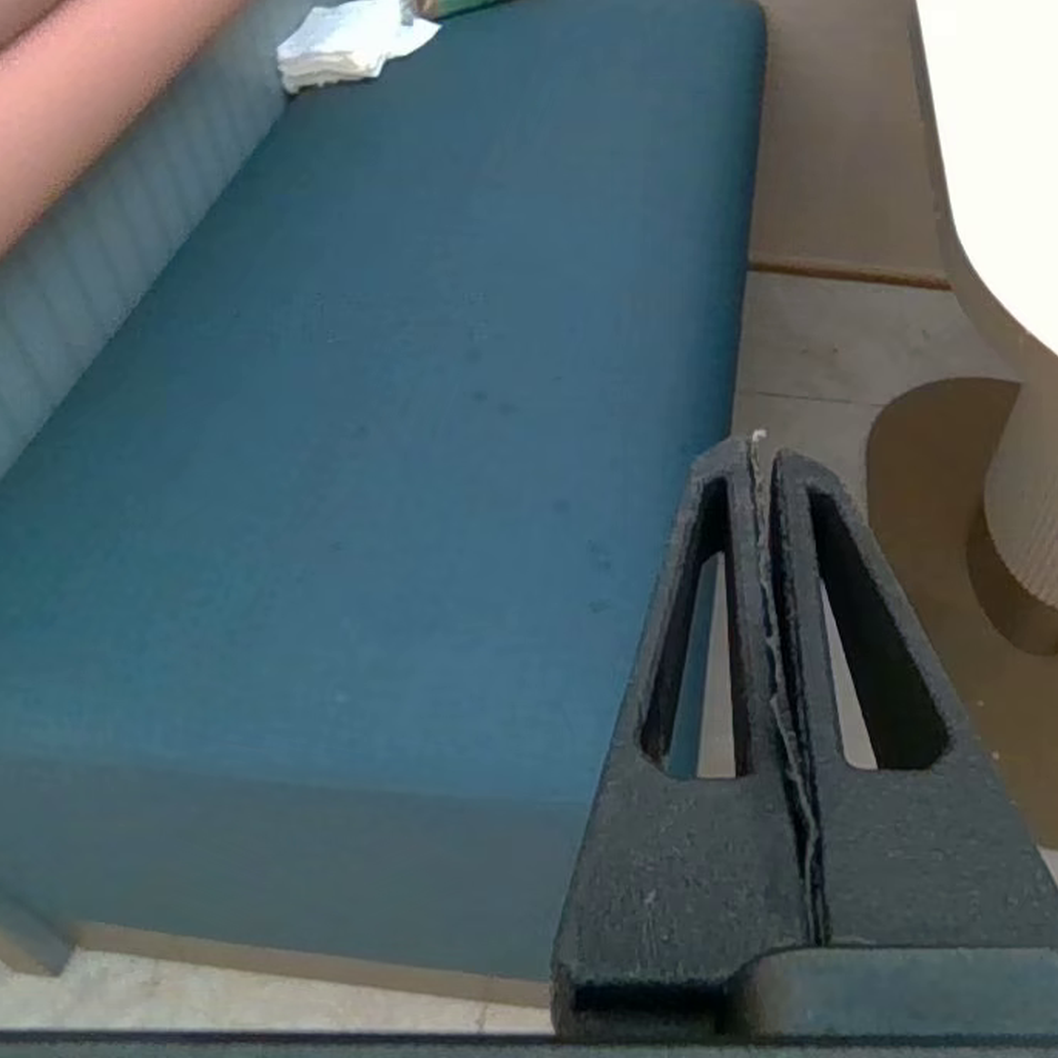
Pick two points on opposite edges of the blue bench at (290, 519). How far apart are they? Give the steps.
True size ~ 104.5 cm
Edges: (148, 952), (455, 21)
Size in pixels = sqrt((455 - 148)**2 + (952 - 21)**2) = 980 px
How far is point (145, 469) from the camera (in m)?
0.70
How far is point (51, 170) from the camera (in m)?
0.63
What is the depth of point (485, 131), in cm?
103.4
